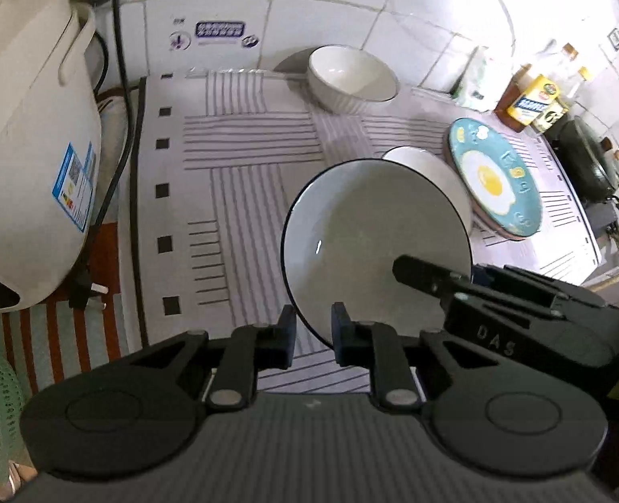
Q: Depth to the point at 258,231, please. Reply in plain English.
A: The point at 258,231 sits 28.3 cm from the camera.
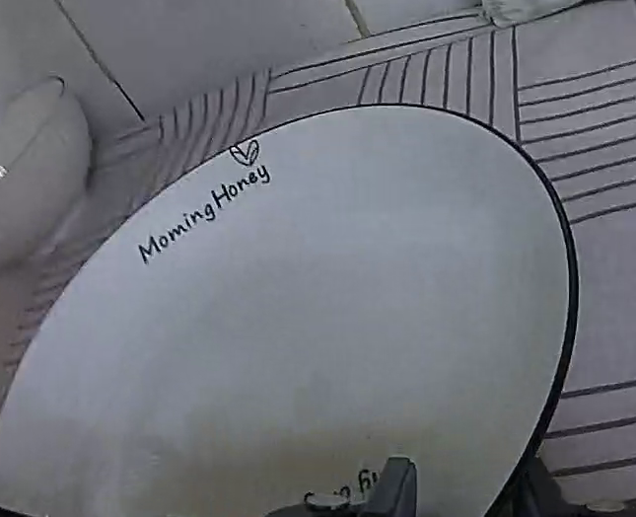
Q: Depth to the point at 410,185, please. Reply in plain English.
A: The point at 410,185 sits 21.2 cm from the camera.
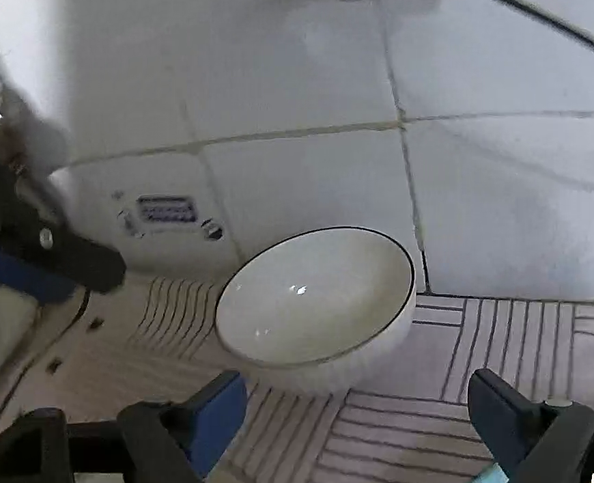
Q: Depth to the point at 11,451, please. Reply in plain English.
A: The point at 11,451 sits 7.5 cm from the camera.
